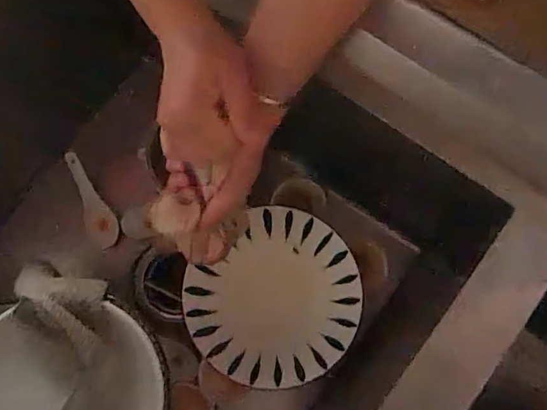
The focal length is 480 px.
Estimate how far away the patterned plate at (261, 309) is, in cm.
53.6
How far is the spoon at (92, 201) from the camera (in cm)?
60.4
